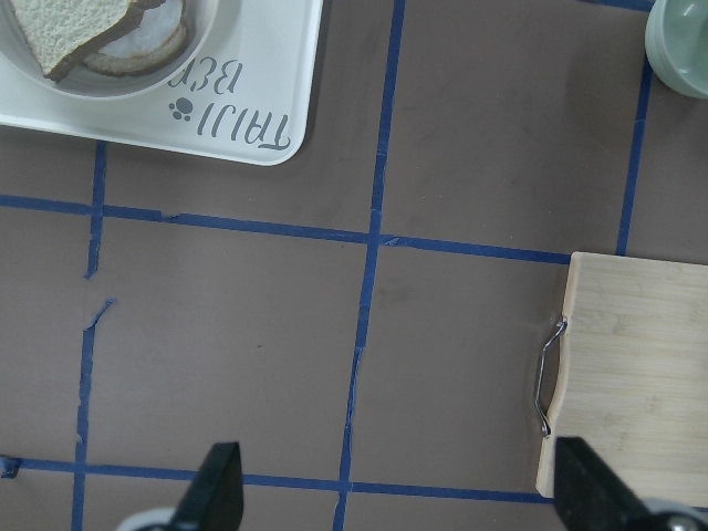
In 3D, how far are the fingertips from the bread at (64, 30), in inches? 16.6 inches
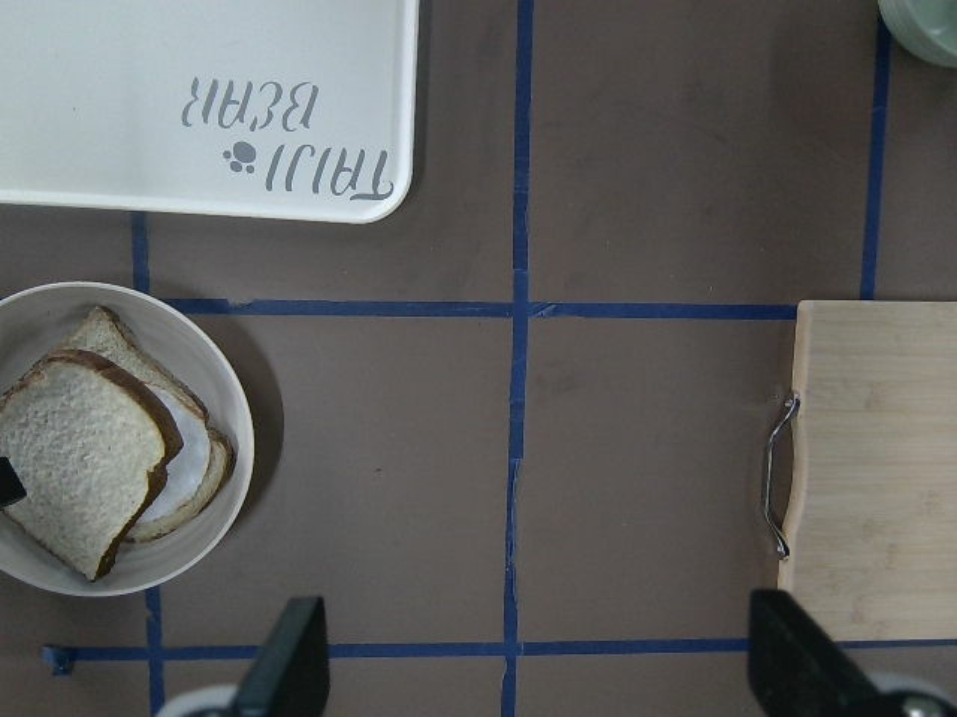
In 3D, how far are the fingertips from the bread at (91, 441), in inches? 14.9 inches
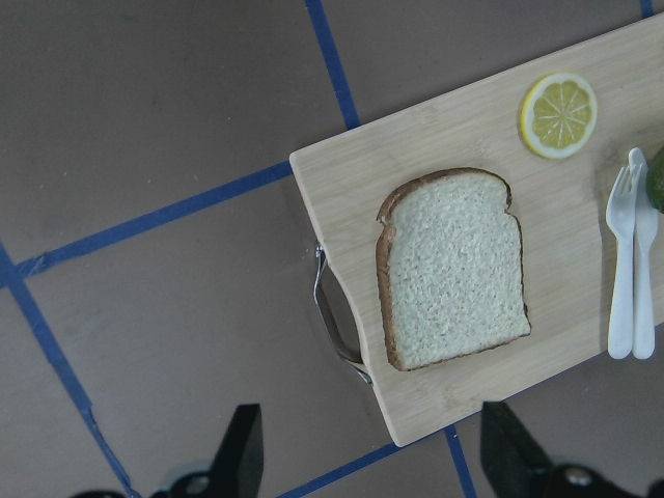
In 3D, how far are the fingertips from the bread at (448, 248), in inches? 7.6 inches
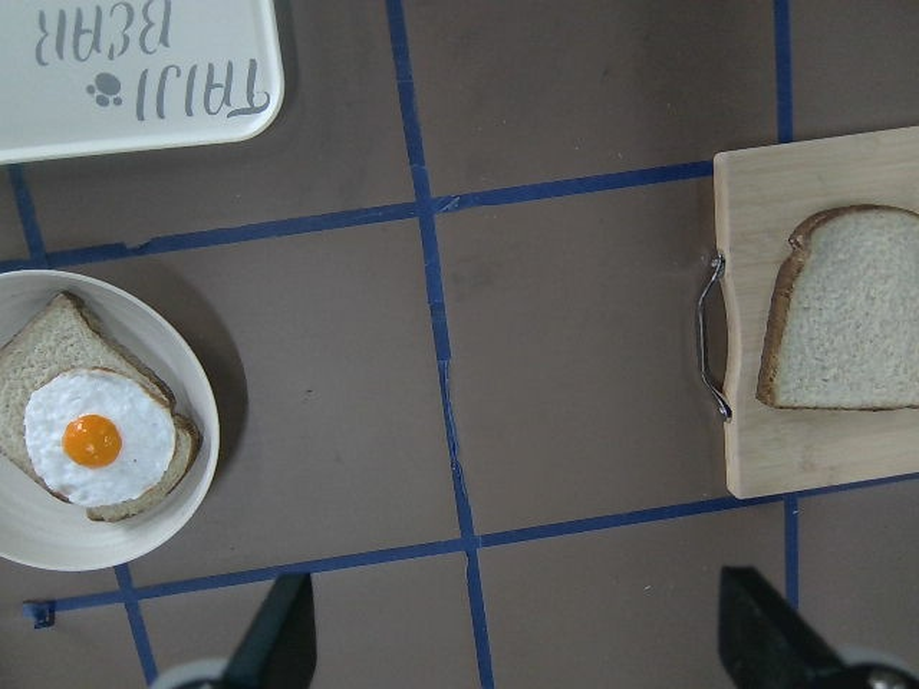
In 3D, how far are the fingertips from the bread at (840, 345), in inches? 14.5 inches
